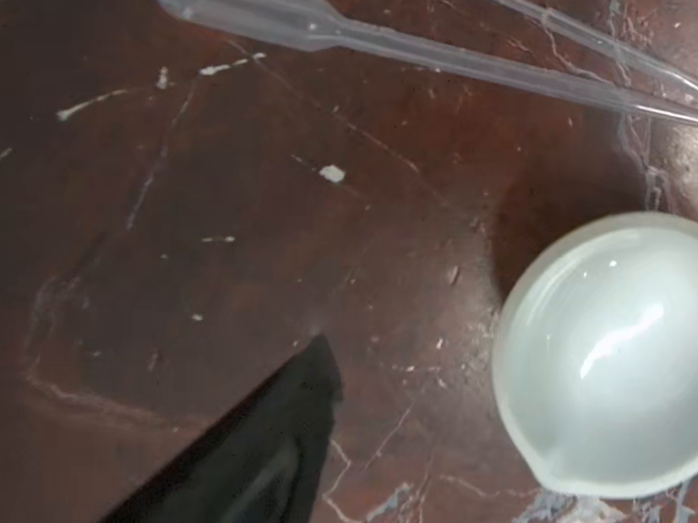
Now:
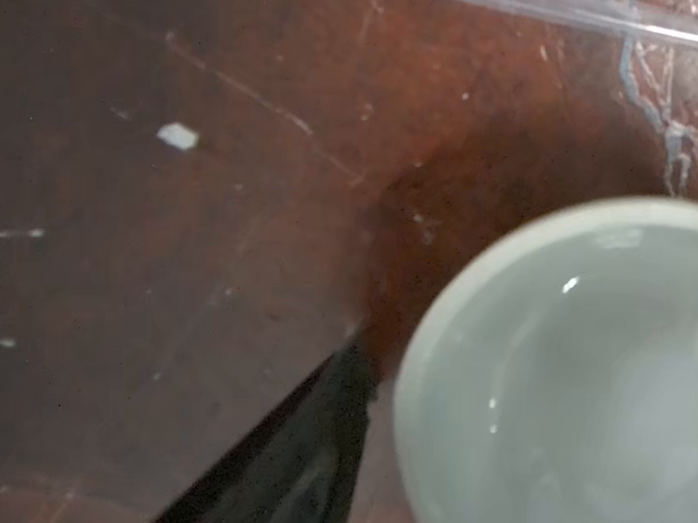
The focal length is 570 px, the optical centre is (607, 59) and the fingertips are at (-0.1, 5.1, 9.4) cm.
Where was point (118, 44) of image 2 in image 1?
[302, 113]
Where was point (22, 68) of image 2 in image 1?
[239, 128]
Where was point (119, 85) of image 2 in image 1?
[299, 140]
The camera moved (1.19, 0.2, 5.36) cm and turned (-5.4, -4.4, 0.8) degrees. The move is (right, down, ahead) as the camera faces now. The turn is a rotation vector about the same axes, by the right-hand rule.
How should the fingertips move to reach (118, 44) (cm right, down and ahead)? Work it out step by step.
Match in image 1: (302, 113)
Lens distortion: small
Without the rotation = (302, 113) rotated by (5.4, 4.4, -0.8) degrees = (358, 62)
Parallax in x = 358 − 118 = 240 px
Pixels from centre = 358 − 607 = -249 px
Depth = (focal length × move right − pixels from centre × move ahead) ÷ parallax = (570 × 1.19 − (-249) × 5.36) ÷ 240 = (678.3 − (-1334.64)) ÷ 240 = 2012.94 ÷ 240 = 8.4 cm
Right of the camera = (x − centre x) × depth ÷ focal length = (118 − 607) × 8.4 ÷ 570 = -7.2 cm
Down from the camera = (y − centre y) × depth ÷ focal length = (44 − 59) × 8.4 ÷ 570 = -0.2 cm
From the fingertips = (right, down, depth) − fingertips = (-7.2, -0.2, 8.4) − (-0.1, 5.1, 9.4) = (-7.1, -5.3, -1.0) cm
Between the fingers? no
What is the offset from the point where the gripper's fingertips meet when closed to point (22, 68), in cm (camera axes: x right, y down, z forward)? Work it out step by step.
Match in image 1: (239, 128)
Lens distortion: small
Without the rotation = (239, 128) rotated by (5.4, 4.4, -0.8) degrees = (301, 77)
Parallax in x = 301 − 22 = 279 px
Pixels from centre = 301 − 607 = -306 px
Depth = (focal length × move right − pixels from centre × move ahead) ÷ parallax = (570 × 1.19 − (-306) × 5.36) ÷ 279 = (678.3 − (-1640.16)) ÷ 279 = 2318.46 ÷ 279 = 8.3 cm
Right of the camera = (x − centre x) × depth ÷ focal length = (22 − 607) × 8.3 ÷ 570 = -8.5 cm
Down from the camera = (y − centre y) × depth ÷ focal length = (68 − 59) × 8.3 ÷ 570 = 0.1 cm
From the fingertips = (right, down, depth) − fingertips = (-8.5, 0.1, 8.3) − (-0.1, 5.1, 9.4) = (-8.4, -5.0, -1.1) cm
Between the fingers? no
